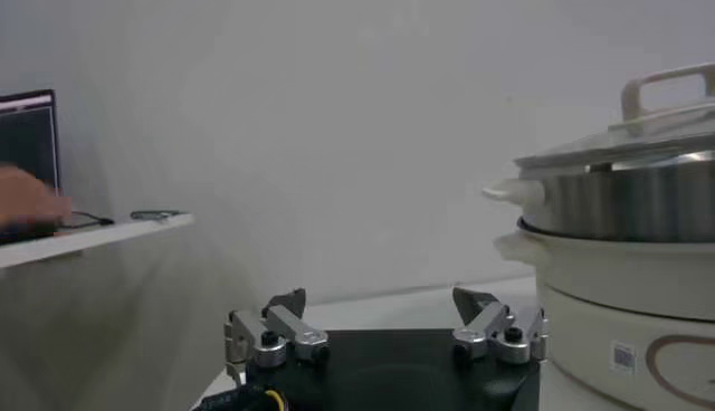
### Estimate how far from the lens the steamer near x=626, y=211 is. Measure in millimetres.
275 mm

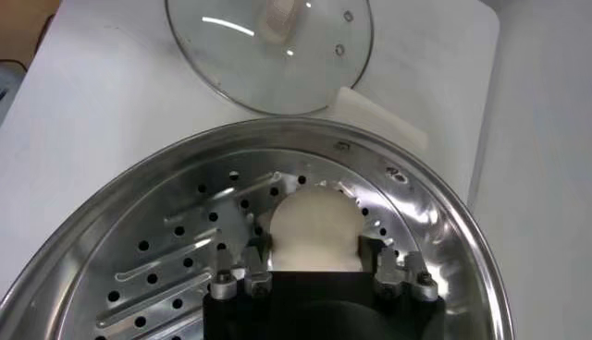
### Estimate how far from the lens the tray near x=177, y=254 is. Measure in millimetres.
212 mm

